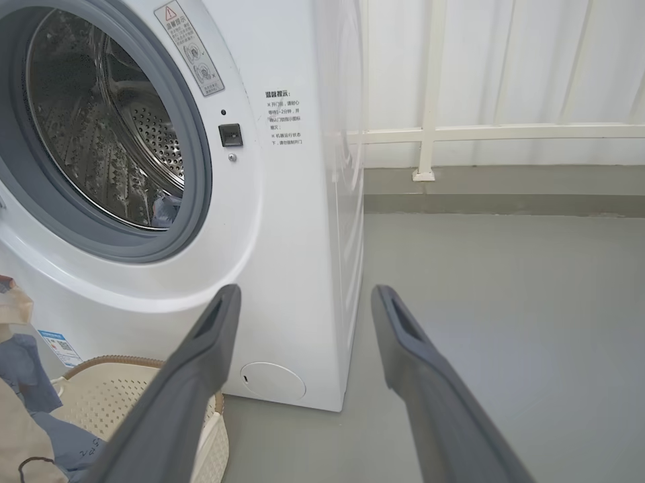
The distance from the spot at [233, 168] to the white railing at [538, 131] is 100.4 centimeters.
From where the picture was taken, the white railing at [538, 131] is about 99.7 centimeters away.
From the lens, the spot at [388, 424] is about 52.0 centimeters away.
